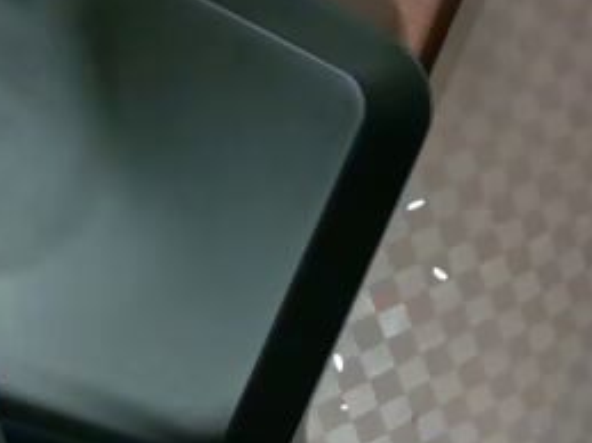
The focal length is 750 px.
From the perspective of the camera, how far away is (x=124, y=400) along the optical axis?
28.0 centimetres

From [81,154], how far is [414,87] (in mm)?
120

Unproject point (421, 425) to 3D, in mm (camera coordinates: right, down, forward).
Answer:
(54, 86, 316)

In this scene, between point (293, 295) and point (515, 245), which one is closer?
point (293, 295)

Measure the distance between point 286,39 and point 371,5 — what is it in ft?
0.126

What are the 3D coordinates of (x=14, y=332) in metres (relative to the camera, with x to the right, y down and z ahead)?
(-0.097, 0.038, 0.267)

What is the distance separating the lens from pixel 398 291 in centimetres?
30.6

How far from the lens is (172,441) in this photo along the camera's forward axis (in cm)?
28.7

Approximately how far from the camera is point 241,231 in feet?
0.934

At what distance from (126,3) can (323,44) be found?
7.2cm

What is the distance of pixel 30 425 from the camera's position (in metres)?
0.273

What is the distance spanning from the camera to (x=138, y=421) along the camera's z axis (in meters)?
0.283

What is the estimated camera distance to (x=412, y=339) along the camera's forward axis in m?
0.310

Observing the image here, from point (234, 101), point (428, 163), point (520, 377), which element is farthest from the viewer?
point (520, 377)

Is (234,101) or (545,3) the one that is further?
(545,3)

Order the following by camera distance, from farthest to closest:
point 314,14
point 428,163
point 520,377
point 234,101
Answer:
point 520,377 > point 428,163 > point 234,101 > point 314,14

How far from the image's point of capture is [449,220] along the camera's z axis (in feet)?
1.012

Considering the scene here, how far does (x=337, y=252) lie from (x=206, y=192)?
0.177 ft

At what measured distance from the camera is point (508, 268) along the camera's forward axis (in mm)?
319

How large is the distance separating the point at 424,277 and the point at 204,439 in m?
0.108

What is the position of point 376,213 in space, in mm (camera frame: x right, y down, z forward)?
(30, -3, 276)

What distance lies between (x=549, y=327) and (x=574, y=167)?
0.238 ft

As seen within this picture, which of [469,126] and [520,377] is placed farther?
[520,377]
